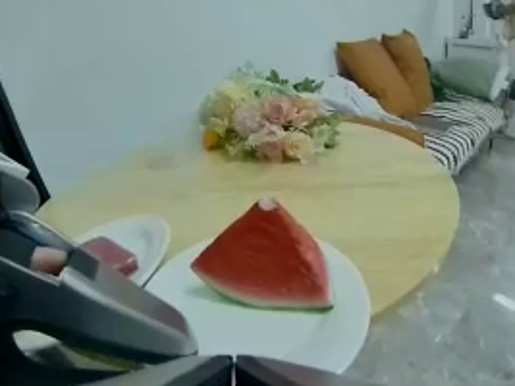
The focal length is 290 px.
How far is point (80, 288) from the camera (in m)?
0.108
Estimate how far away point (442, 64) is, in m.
1.687
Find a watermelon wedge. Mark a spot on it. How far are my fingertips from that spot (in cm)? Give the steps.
Where the fingertips would meet: pixel (223, 353), depth: about 10.7 cm
Watermelon wedge: pixel (265, 251), depth: about 17.1 cm
Ahead = object depth - fingertip depth = 17.1 - 10.7 = 6.4 cm
Right of the fingertips: about 2.1 cm
Down from the fingertips: about -3.3 cm
Total distance = sqrt(ahead^2 + right^2 + down^2) = sqrt(6.4^2 + 2.1^2 + (-3.3)^2) = 7.5 cm
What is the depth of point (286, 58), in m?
1.214
